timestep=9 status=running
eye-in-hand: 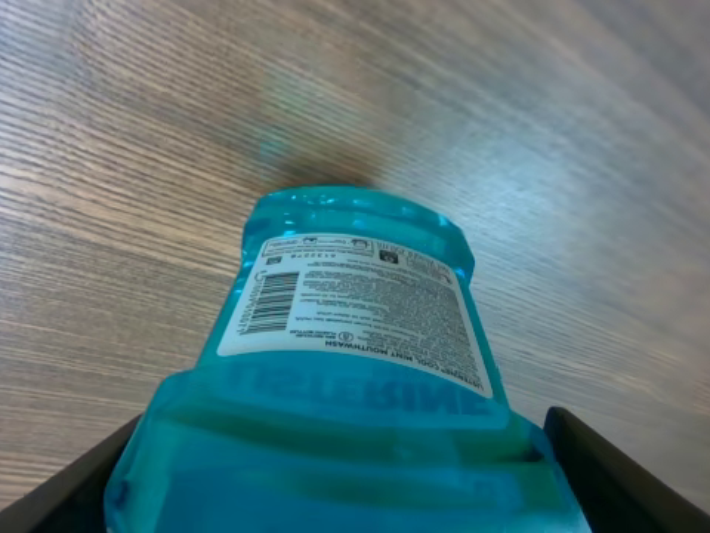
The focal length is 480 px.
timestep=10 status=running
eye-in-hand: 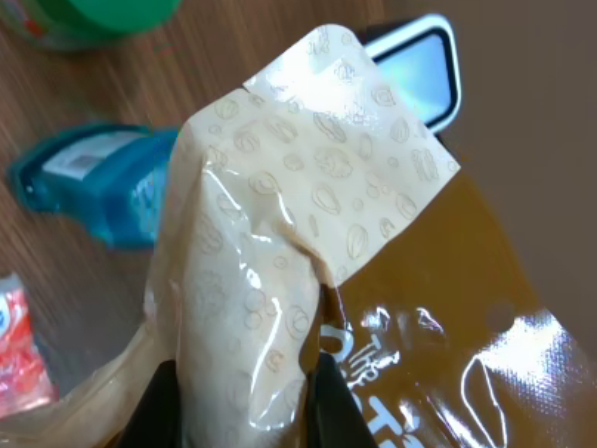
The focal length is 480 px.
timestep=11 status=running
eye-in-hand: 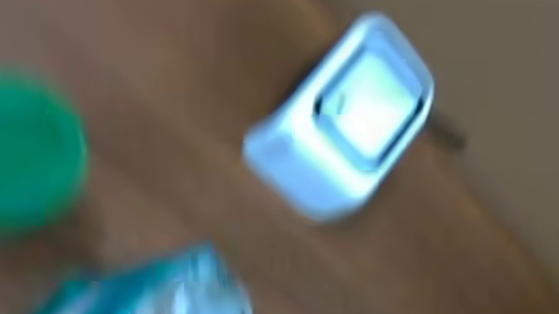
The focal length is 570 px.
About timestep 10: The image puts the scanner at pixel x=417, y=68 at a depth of 359 millimetres.
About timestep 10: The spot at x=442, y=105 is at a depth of 384 millimetres.
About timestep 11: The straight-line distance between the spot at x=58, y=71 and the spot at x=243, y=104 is 127 millimetres.
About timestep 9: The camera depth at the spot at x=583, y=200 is 228 millimetres.
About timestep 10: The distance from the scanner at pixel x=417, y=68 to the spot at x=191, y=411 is 331 millimetres.
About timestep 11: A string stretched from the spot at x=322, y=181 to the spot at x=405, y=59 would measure 111 millimetres.
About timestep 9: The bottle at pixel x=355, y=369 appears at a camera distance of 84 millimetres.
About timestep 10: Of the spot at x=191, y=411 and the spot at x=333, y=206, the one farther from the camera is the spot at x=333, y=206.
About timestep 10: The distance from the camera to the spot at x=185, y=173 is 98 millimetres.
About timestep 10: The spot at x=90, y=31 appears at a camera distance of 188 millimetres.
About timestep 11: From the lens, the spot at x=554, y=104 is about 477 millimetres away.
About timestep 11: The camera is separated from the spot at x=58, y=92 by 365 millimetres.
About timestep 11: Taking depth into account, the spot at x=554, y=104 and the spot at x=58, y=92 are 391 millimetres apart.
